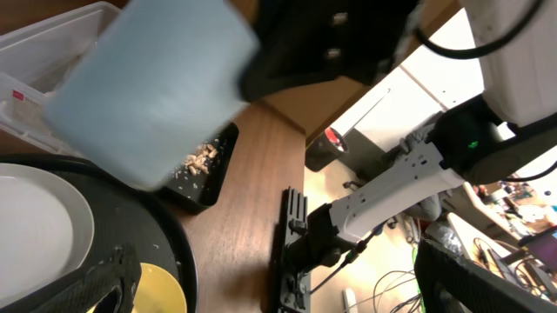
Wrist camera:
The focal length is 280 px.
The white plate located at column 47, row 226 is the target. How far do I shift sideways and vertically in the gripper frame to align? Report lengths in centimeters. 29.8 left, then 16.7 down
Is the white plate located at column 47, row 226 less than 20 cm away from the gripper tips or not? No
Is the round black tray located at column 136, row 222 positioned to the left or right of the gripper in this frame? left
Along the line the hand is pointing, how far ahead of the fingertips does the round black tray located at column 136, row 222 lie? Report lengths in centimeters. 27.7
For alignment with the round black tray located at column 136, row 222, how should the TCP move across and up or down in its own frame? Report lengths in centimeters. 22.2 left, then 21.1 down
